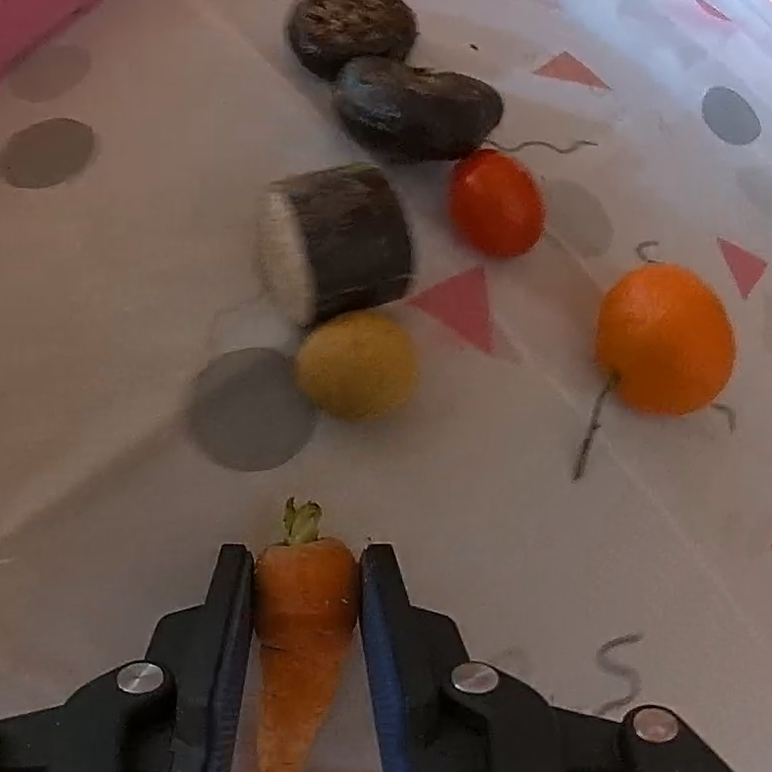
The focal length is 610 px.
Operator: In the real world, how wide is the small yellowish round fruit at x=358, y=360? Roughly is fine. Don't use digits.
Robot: One inch
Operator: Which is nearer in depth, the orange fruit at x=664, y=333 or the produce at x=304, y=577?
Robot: The produce
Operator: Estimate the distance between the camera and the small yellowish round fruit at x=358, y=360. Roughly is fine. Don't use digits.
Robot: Five inches
